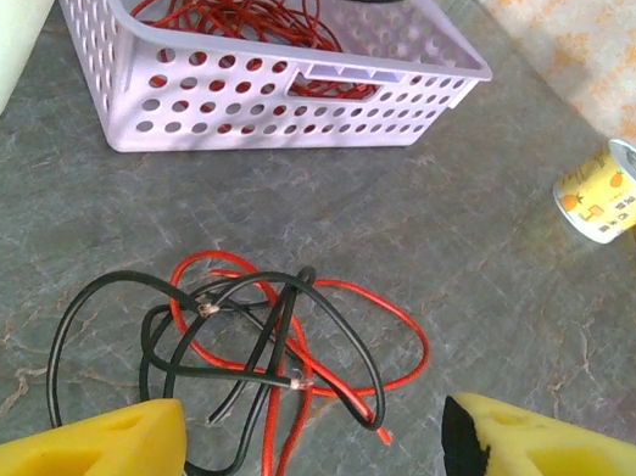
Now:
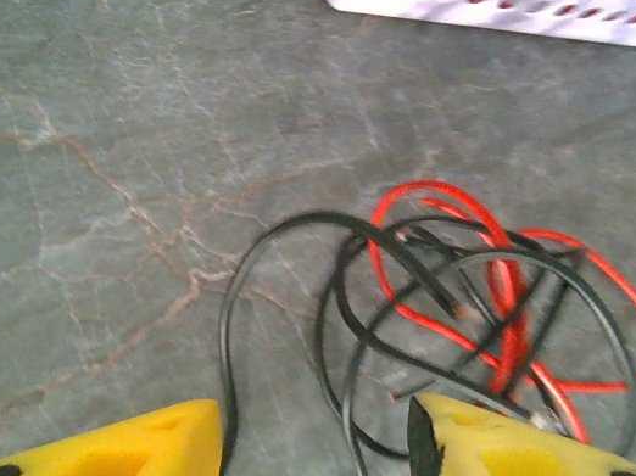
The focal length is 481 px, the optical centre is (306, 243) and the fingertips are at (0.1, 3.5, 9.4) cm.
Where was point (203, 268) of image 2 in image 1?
[29, 366]
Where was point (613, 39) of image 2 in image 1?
[336, 144]
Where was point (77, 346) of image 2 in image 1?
out of view
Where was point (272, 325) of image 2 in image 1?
[102, 400]
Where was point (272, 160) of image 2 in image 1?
[82, 269]
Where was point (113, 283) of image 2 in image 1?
out of view
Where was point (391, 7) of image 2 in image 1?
[162, 144]
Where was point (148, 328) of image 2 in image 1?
out of view
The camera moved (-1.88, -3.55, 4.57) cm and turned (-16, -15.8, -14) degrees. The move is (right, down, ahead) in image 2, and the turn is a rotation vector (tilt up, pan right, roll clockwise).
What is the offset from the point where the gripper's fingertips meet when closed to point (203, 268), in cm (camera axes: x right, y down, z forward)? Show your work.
Match in image 1: (29, 366)
Lens distortion: small
Corrected for the turn = (29, 366) rotated by (16, 15.8, 14) degrees = (184, 177)
Shift in y = 177 - 268 = -91 px
Pixels from centre = 177 - 243 = -66 px
Depth = (focal length * move down - pixels from centre * move ahead) / shift = (481 * (-3.55) - (-66) * 4.57) / (-91) = (-1707.55 - (-301.62)) / (-91) = -1405.93 / (-91) = 15.4 cm
Right of the camera = (x - centre x) * depth / focal length = (203 - 306) * 15.4 / 481 = -3.3 cm
Down from the camera = (y - centre y) * depth / focal length = (268 - 243) * 15.4 / 481 = 0.8 cm
From the fingertips = (right, down, depth) - fingertips = (-3.3, 0.8, 15.4) - (0.1, 3.5, 9.4) = (-3.4, -2.7, 6.0) cm
Between the fingers? no
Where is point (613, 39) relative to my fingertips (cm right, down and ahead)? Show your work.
Match in image 1: (336, 144)
Lens distortion: small
Corrected for the turn = (336, 144) rotated by (16, 15.8, 14) degrees = (532, 10)
Shift in x = 532 - 613 = -81 px
Pixels from centre = 532 - 306 = 226 px
Depth = (focal length * move right - pixels from centre * move ahead) / shift = (481 * (-1.88) - 226 * 4.57) / (-81) = (-904.28 - 1032.82) / (-81) = -1937.1 / (-81) = 23.9 cm
Right of the camera ~ 15.5 cm
Down from the camera ~ -10.2 cm
From the fingertips = (right, down, depth) - fingertips = (15.5, -10.2, 23.9) - (0.1, 3.5, 9.4) = (15.4, -13.7, 14.5) cm
Between the fingers? no
